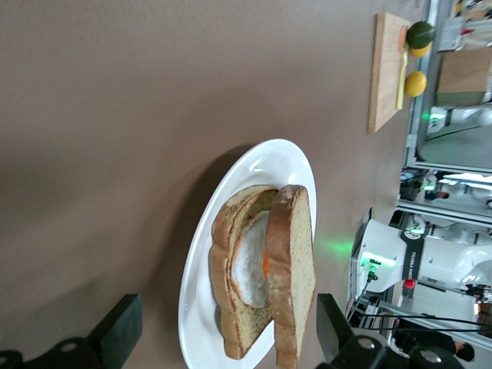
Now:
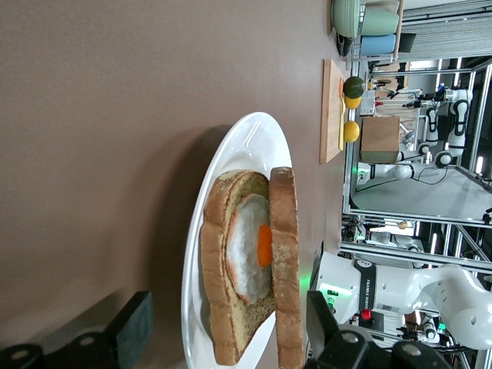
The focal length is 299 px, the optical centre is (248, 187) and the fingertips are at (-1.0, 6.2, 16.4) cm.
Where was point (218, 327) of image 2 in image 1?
[227, 329]
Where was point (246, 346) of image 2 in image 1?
[253, 343]
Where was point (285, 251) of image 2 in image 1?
[278, 280]
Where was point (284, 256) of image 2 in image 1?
[278, 284]
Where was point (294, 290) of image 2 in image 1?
[288, 311]
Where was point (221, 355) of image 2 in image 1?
[229, 351]
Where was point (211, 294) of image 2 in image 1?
[220, 302]
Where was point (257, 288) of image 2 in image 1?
[264, 296]
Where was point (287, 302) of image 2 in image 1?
[283, 319]
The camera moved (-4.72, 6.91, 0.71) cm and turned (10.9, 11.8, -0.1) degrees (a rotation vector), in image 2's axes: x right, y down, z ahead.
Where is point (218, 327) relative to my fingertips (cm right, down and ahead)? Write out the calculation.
Same point in image 1: (227, 329)
Lens distortion: small
Without the rotation = (227, 329) rotated by (-10.9, -11.8, 0.1) degrees = (156, 415)
Shift in y = 415 − 327 = 88 px
Pixels from centre = 415 − 187 = 228 px
Depth = (focal length × move down − pixels from centre × move ahead) / shift = (299 × 6.91 − 228 × 0.71) / 88 = (2066.09 − 161.88) / 88 = 1904.21 / 88 = 21.6 cm
Right of the camera = (x − centre x) × depth / focal length = (218 − 248) × 21.6 / 299 = -2.2 cm
Down from the camera = (y − centre y) × depth / focal length = (327 − 187) × 21.6 / 299 = 10.1 cm
From the fingertips = (right, down, depth) − fingertips = (-2.2, 10.1, 21.6) − (-1.0, 6.2, 16.4) = (-1.2, 3.9, 5.2) cm
Between the fingers? no
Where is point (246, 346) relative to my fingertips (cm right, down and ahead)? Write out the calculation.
Same point in image 1: (253, 343)
Lens distortion: small
Without the rotation = (253, 343) rotated by (-10.9, -11.8, 0.1) degrees = (187, 429)
Shift in y = 429 − 346 = 83 px
Pixels from centre = 429 − 187 = 242 px
Depth = (focal length × move down − pixels from centre × move ahead) / shift = (299 × 6.91 − 242 × 0.71) / 83 = (2066.09 − 171.82) / 83 = 1894.27 / 83 = 22.8 cm
Right of the camera = (x − centre x) × depth / focal length = (246 − 248) × 22.8 / 299 = -0.2 cm
Down from the camera = (y − centre y) × depth / focal length = (346 − 187) × 22.8 / 299 = 12.1 cm
From the fingertips = (right, down, depth) − fingertips = (-0.2, 12.1, 22.8) − (-1.0, 6.2, 16.4) = (0.8, 5.9, 6.4) cm
Between the fingers? no
